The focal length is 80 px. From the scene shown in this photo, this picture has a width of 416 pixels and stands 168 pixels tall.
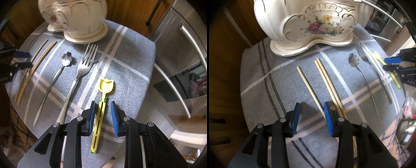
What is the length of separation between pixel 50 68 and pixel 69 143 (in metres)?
0.15

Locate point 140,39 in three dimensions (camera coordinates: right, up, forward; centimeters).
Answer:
(10.4, 12.4, 17.3)

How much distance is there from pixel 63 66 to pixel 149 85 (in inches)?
20.53

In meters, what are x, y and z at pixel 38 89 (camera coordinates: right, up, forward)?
(-0.136, -0.010, 0.128)

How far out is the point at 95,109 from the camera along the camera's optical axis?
12.6 cm

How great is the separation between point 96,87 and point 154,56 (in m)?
0.17

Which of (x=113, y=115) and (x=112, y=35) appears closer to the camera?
(x=113, y=115)

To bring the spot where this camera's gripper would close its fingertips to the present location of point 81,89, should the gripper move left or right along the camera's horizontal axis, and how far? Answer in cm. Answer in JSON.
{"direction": "left", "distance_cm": 3.7}

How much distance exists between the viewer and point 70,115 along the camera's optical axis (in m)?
0.12

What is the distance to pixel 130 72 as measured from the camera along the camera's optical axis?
0.15m

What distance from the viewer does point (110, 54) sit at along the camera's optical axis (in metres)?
0.15

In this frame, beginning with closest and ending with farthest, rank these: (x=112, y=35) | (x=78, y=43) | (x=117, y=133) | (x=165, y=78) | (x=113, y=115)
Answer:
(x=117, y=133)
(x=113, y=115)
(x=78, y=43)
(x=112, y=35)
(x=165, y=78)

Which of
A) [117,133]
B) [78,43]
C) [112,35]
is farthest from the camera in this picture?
[112,35]

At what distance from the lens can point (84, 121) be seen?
77 millimetres

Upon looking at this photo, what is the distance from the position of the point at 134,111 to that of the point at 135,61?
0.10 m

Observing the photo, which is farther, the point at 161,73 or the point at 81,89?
the point at 161,73

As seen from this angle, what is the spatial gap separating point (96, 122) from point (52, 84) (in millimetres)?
108

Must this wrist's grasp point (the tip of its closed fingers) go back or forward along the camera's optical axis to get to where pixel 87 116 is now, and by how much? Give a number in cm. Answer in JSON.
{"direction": "back", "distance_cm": 4.3}

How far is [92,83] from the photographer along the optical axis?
0.14m

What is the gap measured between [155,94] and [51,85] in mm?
622

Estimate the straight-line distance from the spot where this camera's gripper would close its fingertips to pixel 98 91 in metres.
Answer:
0.03

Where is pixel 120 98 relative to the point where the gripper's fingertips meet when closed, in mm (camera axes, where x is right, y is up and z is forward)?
(30, 14, 6)

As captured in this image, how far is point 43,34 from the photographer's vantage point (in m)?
0.16

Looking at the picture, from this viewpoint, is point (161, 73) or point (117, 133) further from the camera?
point (161, 73)

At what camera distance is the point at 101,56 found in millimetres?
152

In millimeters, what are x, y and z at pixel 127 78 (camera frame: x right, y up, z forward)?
(48, 12, 144)

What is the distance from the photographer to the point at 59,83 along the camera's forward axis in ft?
0.44
